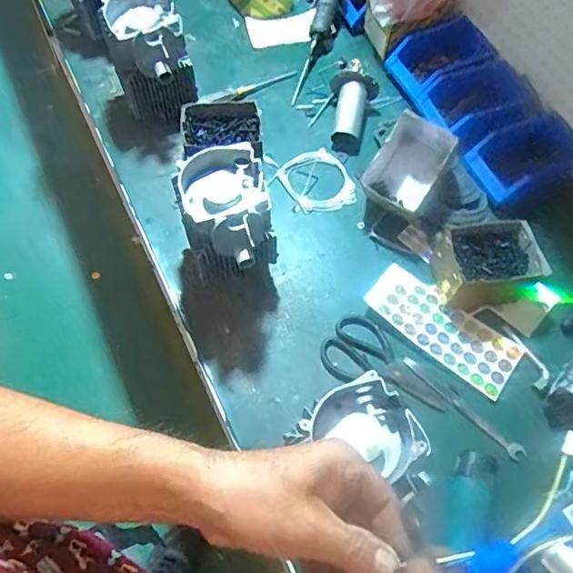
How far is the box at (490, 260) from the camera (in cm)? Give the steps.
Endpoints: (434, 276), (540, 248)
Physical size ~ 17.7 cm
Apparent size = sqrt((540 - 434)**2 + (276 - 248)**2) = 110 px
Focal length ~ 530 px
Distance from the camera = focal length * physical size / apparent size = 530 * 17.7 / 110 = 85.3 cm
